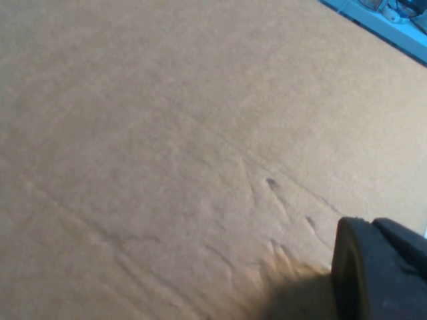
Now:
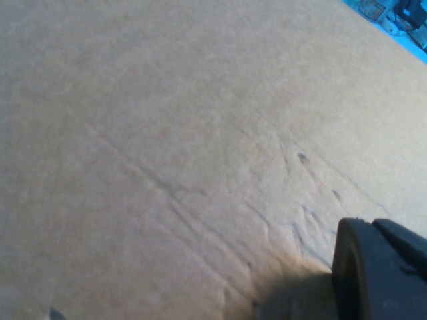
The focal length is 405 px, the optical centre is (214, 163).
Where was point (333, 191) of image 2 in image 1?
[306, 217]
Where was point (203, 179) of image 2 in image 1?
[157, 223]
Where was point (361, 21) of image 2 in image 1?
[338, 20]
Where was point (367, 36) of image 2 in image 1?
[345, 35]
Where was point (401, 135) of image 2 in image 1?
[384, 142]
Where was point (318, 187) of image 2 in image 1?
[289, 215]
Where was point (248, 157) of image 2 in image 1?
[209, 191]
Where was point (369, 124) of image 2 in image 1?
[347, 135]
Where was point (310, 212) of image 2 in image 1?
[280, 245]
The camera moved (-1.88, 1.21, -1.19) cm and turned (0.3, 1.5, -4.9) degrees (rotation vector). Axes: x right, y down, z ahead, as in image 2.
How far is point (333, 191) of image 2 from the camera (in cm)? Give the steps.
Match in image 1: (306, 217)
Lens distortion: small
Without the rotation = (306, 217) rotated by (-0.3, -1.5, 4.9) degrees = (290, 226)
Shift in x = 290 - 333 = -43 px
Pixels from centre = 290 - 214 = 76 px
Depth = (focal length · move right - pixels from centre · move ahead) / shift = (405 · (-1.88) - 76 · (-1.19)) / (-43) = (-761.4 - (-90.44)) / (-43) = -670.96 / (-43) = 15.6 cm
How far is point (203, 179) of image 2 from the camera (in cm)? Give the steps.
Match in image 1: (157, 223)
Lens distortion: small
Without the rotation = (157, 223) rotated by (-0.3, -1.5, 4.9) degrees = (141, 220)
Shift in x = 141 - 203 = -62 px
Pixels from centre = 141 - 214 = -73 px
Depth = (focal length · move right - pixels from centre · move ahead) / shift = (405 · (-1.88) - (-73) · (-1.19)) / (-62) = (-761.4 - 86.87) / (-62) = -848.27 / (-62) = 13.7 cm
